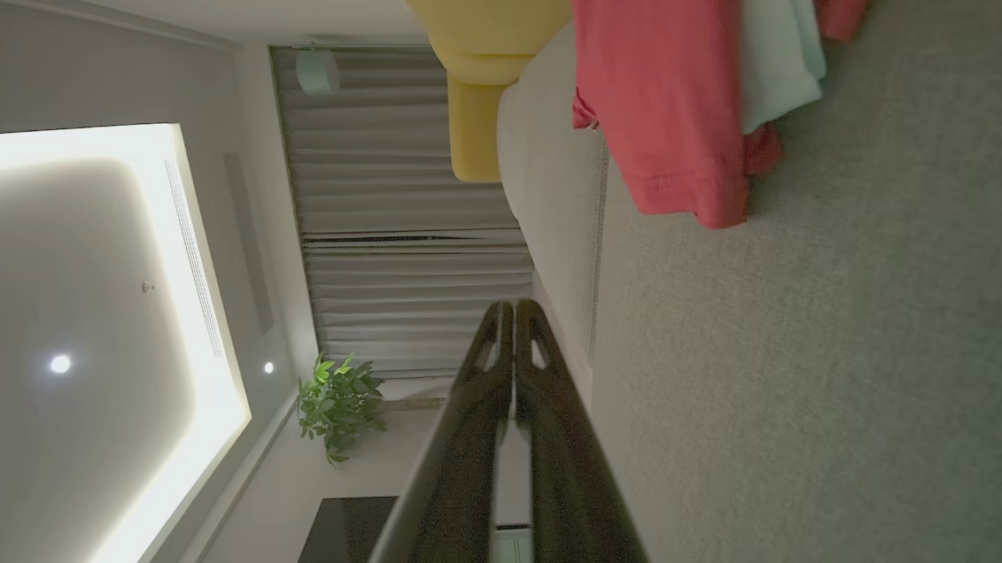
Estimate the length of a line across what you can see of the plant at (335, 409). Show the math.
Real size ≈ 58.7 cm
Opposite edges: (298, 412), (376, 407)
Size in the image = sqrt((376 - 298)^2 + (412 - 407)^2) = 78 px
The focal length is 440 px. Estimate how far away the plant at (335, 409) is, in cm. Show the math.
Distance from the camera = focal length * real size / size in the image = 440 * 58.7 / 78 = 331.1 cm
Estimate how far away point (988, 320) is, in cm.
9.5
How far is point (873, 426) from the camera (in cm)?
12.4
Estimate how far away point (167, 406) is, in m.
2.67
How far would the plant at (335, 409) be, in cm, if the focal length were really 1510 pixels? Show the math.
Distance from the camera = focal length * real size / size in the image = 1510 * 58.7 / 78 = 1136.4 cm
